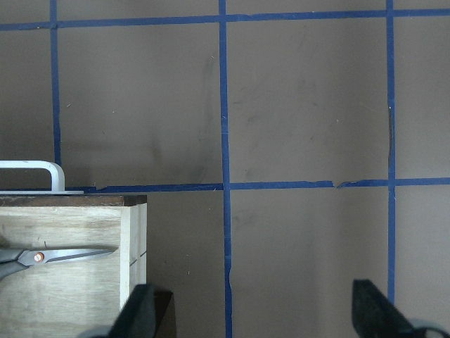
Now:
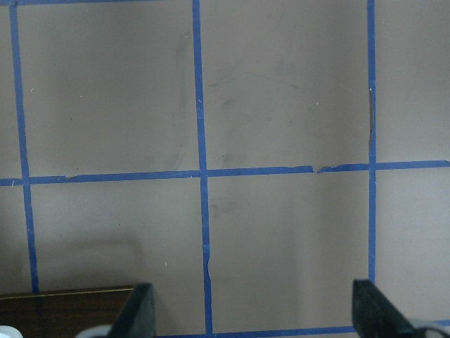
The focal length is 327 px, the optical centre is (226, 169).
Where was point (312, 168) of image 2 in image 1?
[332, 183]
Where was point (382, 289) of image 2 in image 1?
[402, 305]
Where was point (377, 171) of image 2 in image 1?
[396, 187]
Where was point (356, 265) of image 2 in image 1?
[375, 280]
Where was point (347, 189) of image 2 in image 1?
[367, 204]
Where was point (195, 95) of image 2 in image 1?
[220, 112]
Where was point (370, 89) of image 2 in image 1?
[389, 107]
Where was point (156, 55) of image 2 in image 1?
[184, 75]
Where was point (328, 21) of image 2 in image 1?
[348, 43]
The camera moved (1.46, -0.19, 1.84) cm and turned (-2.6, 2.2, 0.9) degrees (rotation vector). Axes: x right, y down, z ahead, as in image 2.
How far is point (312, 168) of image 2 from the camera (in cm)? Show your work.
Match in image 1: (332, 183)
Lens distortion: small
Corrected for the turn = (332, 183) rotated by (2.6, -2.2, -0.9) degrees = (318, 167)
Disparity in x = 318 − 312 = 6 px, too small to triangulate
Depth ≈ 46.0 cm
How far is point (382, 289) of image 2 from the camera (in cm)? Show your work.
Match in image 1: (402, 305)
Lens distortion: small
Corrected for the turn = (402, 305) rotated by (2.6, -2.2, -0.9) degrees = (385, 283)
Disparity in y = 283 − 289 = -6 px, too small to triangulate
Depth ≈ 47.6 cm
